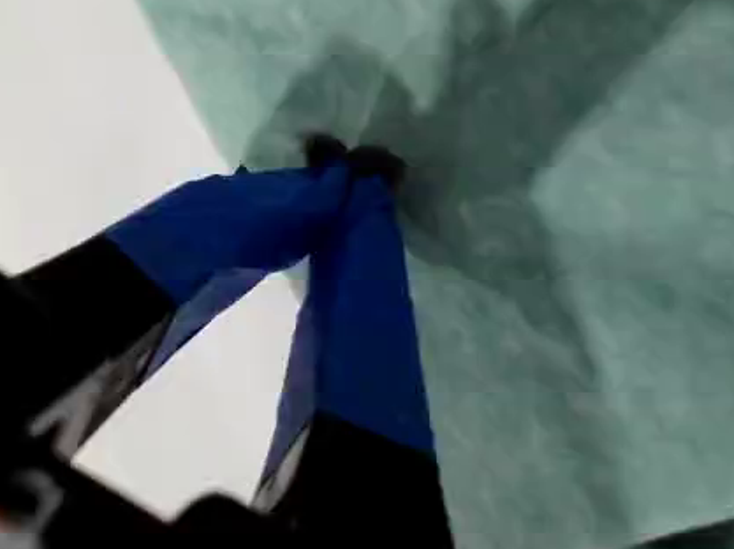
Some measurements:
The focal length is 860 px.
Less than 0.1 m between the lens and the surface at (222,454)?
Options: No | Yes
No
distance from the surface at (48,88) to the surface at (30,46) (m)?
0.013 m
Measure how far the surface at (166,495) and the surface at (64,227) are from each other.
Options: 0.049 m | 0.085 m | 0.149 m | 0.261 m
0.085 m
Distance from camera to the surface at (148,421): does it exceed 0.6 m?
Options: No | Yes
No
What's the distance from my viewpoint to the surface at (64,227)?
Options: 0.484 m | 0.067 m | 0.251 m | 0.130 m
0.251 m
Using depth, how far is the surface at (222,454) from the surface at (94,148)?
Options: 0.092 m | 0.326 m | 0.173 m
0.092 m
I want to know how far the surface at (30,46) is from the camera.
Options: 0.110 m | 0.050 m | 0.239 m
0.239 m
